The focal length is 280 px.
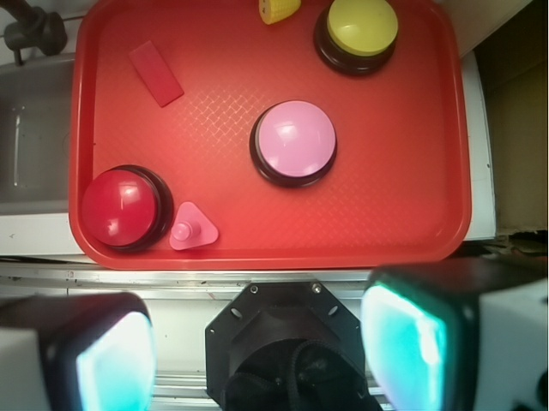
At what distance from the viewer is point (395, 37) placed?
10.34 inches

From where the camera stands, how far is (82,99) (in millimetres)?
275

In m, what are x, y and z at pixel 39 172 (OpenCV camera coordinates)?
(-0.237, -0.040, 0.289)

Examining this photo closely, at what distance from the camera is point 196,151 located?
285 millimetres

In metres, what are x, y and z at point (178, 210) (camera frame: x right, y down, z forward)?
(-0.077, 0.001, 0.266)

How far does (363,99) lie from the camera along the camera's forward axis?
0.290m

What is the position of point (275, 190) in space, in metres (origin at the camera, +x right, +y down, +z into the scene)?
(0.015, -0.019, 0.282)

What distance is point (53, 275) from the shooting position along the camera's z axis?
279 millimetres

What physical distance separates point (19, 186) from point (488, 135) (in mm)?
519

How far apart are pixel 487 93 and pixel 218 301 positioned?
1.202 ft

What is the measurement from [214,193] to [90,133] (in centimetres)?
14.3

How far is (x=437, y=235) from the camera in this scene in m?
0.278

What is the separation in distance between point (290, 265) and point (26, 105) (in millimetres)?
338

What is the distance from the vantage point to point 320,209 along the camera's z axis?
28.1 centimetres

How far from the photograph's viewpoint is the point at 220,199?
0.924 ft

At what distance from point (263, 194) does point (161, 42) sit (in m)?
0.196

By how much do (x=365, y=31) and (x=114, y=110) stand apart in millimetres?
265

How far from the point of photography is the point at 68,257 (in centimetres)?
28.0
